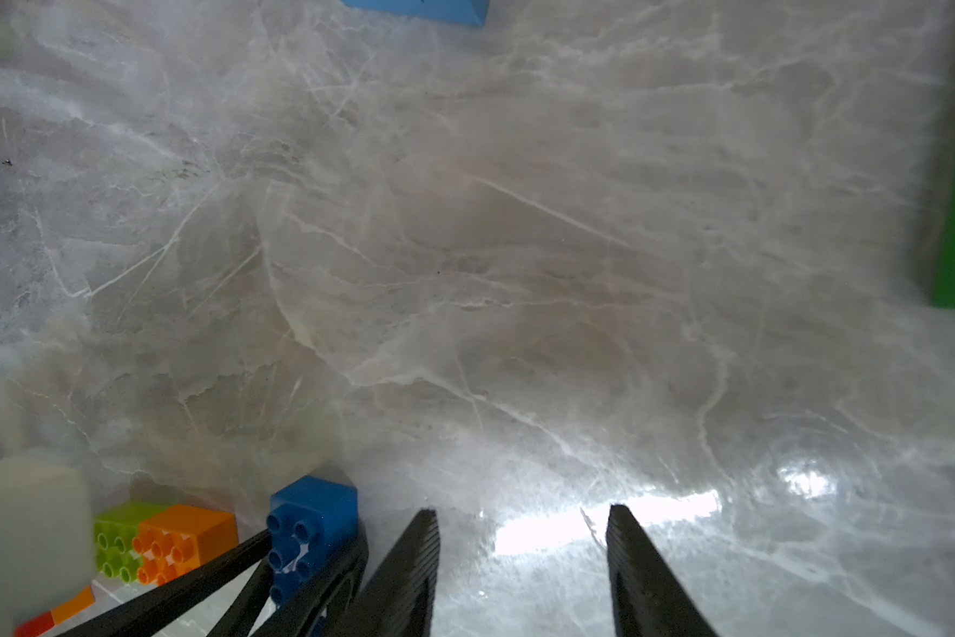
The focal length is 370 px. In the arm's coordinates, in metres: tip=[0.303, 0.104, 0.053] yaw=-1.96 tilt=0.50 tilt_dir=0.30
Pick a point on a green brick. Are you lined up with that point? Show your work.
Green brick: pixel (116, 524)
Where the gripper would land: (554, 457)
Offset right in the picture ≈ -0.244 m
Offset up in the picture ≈ -0.066 m
Picture right, in the arm's axes = (cos(yaw), sin(yaw)) = (cos(-1.96), sin(-1.96)) = (-0.379, -0.925)
Picture up, in the arm's axes = (-sin(yaw), cos(yaw)) = (0.925, -0.379)
Move = offset right · picture right + offset up · picture up = -0.244 · (-0.379, -0.925) + (-0.066) · (0.925, -0.379) = (0.031, 0.251) m
Goal = tip + move = (0.303, 0.104) + (0.031, 0.251) = (0.334, 0.355) m
Length of the move = √(0.031² + 0.251²) = 0.253 m
Lined up (within 0.02 m)? 0.253 ≥ 0.02, so no
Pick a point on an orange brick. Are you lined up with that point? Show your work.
Orange brick: pixel (185, 535)
Where the gripper would land: (554, 457)
Offset right in the picture ≈ -0.186 m
Offset up in the picture ≈ -0.059 m
Picture right, in the arm's axes = (cos(yaw), sin(yaw)) = (cos(-1.96), sin(-1.96)) = (-0.379, -0.925)
Picture up, in the arm's axes = (-sin(yaw), cos(yaw)) = (0.925, -0.379)
Move = offset right · picture right + offset up · picture up = -0.186 · (-0.379, -0.925) + (-0.059) · (0.925, -0.379) = (0.016, 0.194) m
Goal = tip + move = (0.303, 0.104) + (0.016, 0.194) = (0.319, 0.298) m
Length of the move = √(0.016² + 0.194²) = 0.195 m
Lined up (within 0.02 m)? 0.195 ≥ 0.02, so no
